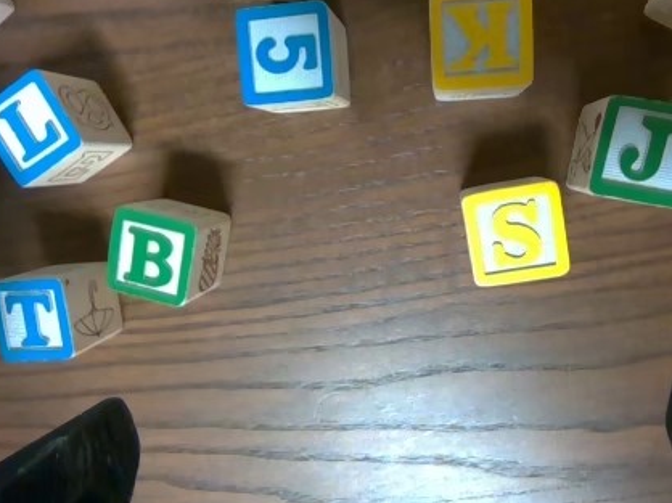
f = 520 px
L/R offset from the fingertips to the yellow-topped end cube @ 481,15:
2.8 cm right
Up/down (gripper camera) from the gripper axis to the yellow-topped end cube @ 481,15:
up
